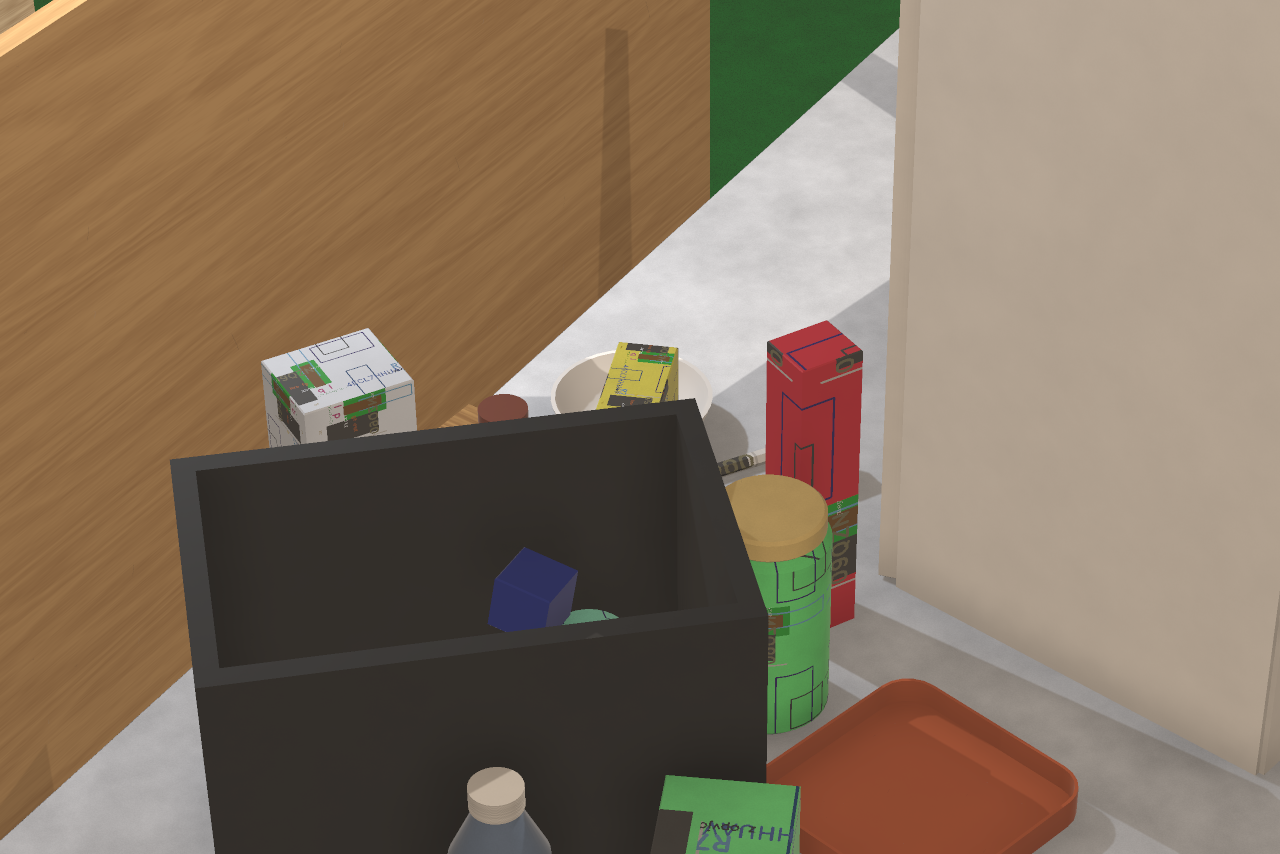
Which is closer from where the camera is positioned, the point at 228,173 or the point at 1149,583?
the point at 1149,583

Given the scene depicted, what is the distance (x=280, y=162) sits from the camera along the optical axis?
8.168 feet

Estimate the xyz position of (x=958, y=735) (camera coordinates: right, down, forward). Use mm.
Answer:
(191, 185, 1956)

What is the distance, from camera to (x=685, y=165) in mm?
3088

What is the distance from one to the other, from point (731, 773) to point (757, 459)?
43.9 cm

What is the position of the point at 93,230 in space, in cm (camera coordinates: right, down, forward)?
(-38.7, -13.9, 231.0)

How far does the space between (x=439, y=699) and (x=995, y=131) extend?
45.3cm

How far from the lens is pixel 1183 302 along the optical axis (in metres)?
1.796

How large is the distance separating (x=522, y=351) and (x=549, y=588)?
1.094 m

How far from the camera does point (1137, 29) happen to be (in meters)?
1.729

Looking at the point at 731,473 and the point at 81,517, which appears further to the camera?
the point at 81,517

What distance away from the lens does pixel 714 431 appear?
2214 millimetres

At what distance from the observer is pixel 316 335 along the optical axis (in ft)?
8.563

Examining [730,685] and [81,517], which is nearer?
[730,685]

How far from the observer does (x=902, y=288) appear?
1949 mm

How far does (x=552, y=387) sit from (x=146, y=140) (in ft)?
1.205

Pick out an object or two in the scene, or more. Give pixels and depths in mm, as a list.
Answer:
- tray [923, 780]: 1924 mm

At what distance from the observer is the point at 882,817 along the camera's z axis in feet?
6.231
